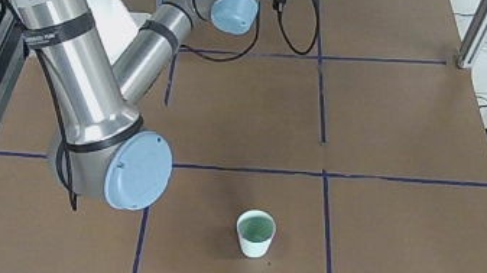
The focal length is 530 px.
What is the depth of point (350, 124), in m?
1.32
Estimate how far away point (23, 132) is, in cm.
130.6
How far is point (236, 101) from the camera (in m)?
1.37
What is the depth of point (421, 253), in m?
1.12
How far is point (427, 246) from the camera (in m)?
1.13
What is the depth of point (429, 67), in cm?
144.9
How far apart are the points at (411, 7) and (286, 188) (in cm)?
77.1
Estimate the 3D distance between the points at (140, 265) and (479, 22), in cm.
100.5
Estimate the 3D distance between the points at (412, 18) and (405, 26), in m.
0.05
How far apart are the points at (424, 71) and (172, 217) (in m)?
0.80
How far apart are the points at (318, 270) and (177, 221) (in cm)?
32.0
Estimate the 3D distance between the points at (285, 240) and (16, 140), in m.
0.69
